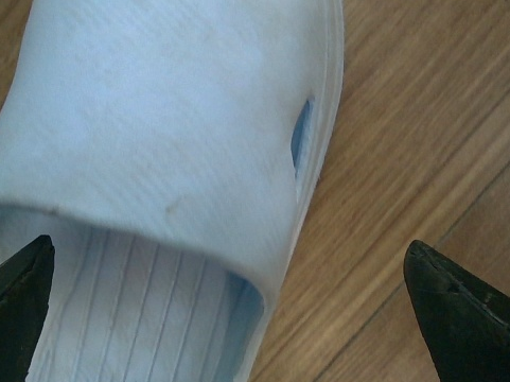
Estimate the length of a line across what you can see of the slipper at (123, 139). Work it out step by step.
Actual size ≈ 9.3 cm
Edges: (6, 100), (309, 201)
Apparent size = √((309 − 6)² + (201 − 100)²) = 319 px
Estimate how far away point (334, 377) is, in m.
0.146
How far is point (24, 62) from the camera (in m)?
0.104
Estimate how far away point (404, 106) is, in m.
0.140
